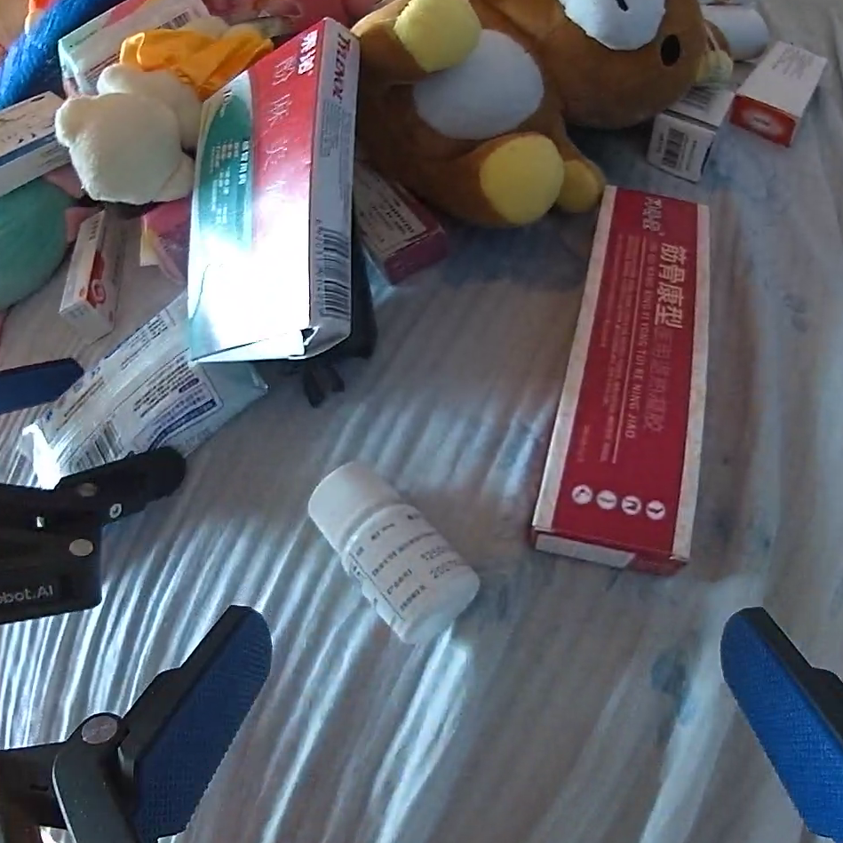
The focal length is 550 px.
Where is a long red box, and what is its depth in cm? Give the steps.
Pixel: (632, 369)
Edge pixels: (567, 368), (705, 393)
Apparent span = sqrt((705 - 567)^2 + (393 - 368)^2) = 140 px
Physical span: about 4.2 cm
Depth = focal length * physical span / apparent span = 550 * 4.2 / 140 = 16.5 cm
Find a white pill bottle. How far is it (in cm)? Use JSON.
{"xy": [401, 547], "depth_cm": 13.8}
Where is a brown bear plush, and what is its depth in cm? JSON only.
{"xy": [535, 50], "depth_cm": 16.6}
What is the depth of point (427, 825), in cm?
12.6
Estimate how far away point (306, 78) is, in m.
0.13
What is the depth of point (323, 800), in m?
0.13
